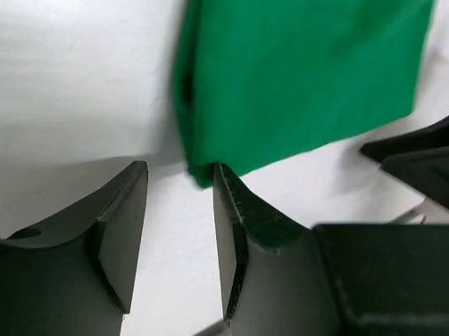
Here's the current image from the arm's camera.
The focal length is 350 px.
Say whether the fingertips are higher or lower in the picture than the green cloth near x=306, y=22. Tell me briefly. In the picture, the fingertips appear lower than the green cloth near x=306, y=22.
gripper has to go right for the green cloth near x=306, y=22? Yep.
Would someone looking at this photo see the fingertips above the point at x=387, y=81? Nope.
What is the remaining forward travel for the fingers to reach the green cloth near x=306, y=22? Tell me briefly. Something like 8.0 centimeters.
